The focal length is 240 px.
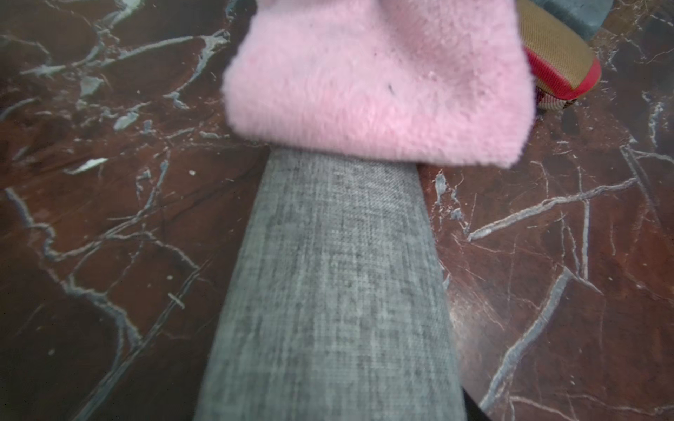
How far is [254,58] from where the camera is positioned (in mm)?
86

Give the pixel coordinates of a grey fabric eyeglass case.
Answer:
[335,273]

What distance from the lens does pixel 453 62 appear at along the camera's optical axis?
8.1 centimetres

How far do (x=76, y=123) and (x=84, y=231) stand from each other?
0.06 m

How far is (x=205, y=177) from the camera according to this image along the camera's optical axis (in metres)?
0.12

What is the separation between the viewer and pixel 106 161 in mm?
119

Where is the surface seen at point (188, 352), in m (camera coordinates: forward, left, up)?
(0.096, 0.060, -0.055)

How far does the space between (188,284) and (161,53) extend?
0.14 m

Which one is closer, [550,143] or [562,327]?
[562,327]

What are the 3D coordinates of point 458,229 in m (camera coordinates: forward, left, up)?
(0.133, -0.069, -0.011)

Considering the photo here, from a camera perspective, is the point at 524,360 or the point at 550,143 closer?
the point at 524,360

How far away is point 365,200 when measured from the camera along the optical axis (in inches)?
3.19

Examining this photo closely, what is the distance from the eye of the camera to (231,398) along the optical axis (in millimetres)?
53

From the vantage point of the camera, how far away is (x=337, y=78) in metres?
0.08

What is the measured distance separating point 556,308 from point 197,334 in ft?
0.58

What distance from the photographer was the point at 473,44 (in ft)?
0.26

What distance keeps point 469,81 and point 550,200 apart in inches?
4.66
